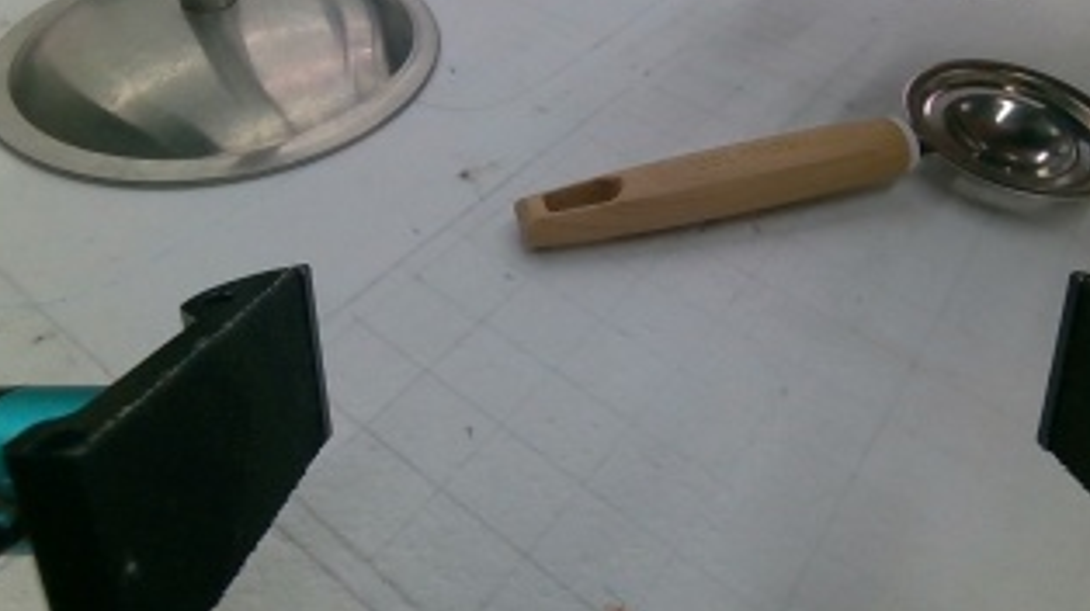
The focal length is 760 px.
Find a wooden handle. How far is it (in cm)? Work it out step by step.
Pixel: (814, 161)
Edge pixels: (709, 149), (723, 217)
Apparent size = √((723 − 709)² + (217 − 149)²) = 69 px
True size ≈ 2.1 cm
Depth = focal length × true size ÷ apparent size = 760 × 2.1 ÷ 69 = 23.1 cm
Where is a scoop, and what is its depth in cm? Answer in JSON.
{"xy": [1022, 133], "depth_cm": 26.0}
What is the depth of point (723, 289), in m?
0.211
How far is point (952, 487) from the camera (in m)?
0.174
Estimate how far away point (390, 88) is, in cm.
26.0
